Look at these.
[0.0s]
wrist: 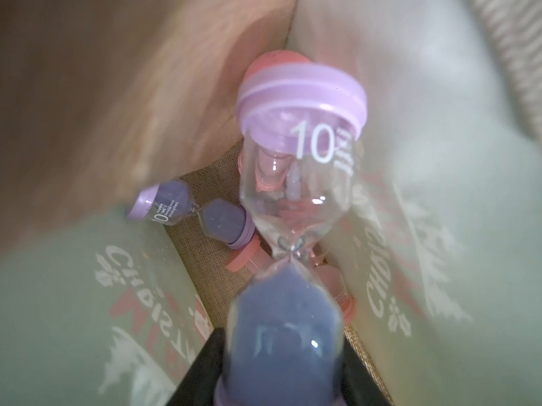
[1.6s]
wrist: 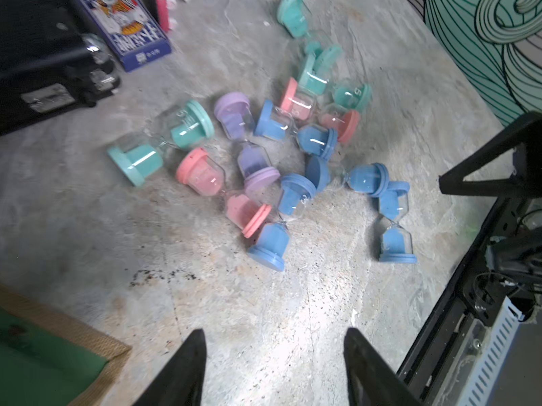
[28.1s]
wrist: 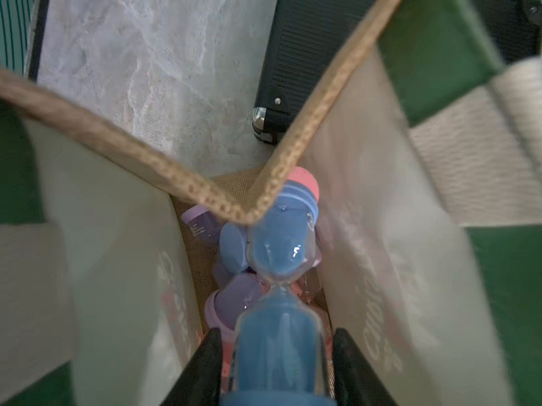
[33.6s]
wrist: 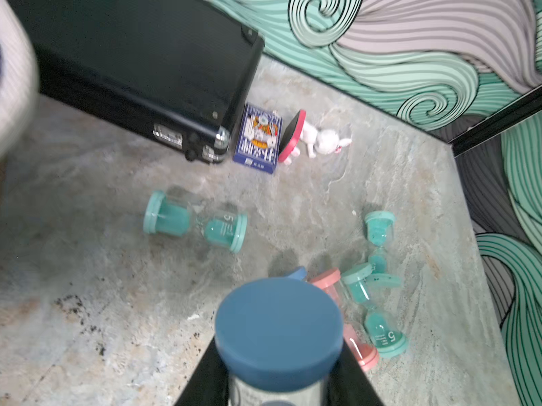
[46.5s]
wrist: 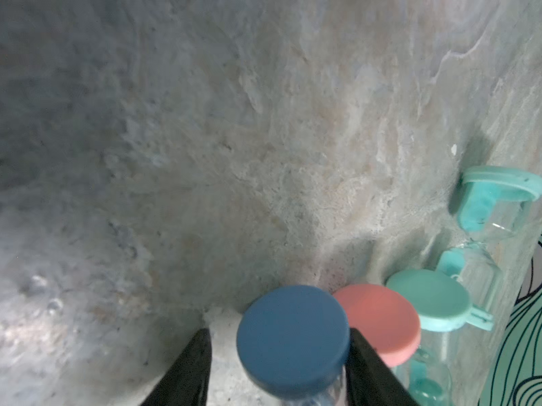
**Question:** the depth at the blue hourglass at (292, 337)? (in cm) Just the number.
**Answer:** 8

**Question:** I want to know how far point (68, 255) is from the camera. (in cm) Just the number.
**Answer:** 7

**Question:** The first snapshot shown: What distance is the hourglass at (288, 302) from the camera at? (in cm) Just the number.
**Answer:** 7

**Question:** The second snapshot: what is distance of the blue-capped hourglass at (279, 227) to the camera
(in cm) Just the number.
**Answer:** 26

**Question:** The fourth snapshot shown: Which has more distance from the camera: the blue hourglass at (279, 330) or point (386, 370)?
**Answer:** point (386, 370)

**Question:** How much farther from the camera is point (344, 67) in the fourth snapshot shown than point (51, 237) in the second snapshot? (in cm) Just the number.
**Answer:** 25

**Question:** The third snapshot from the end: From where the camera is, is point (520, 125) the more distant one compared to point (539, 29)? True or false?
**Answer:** false

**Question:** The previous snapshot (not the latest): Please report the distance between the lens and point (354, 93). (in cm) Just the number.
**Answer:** 52

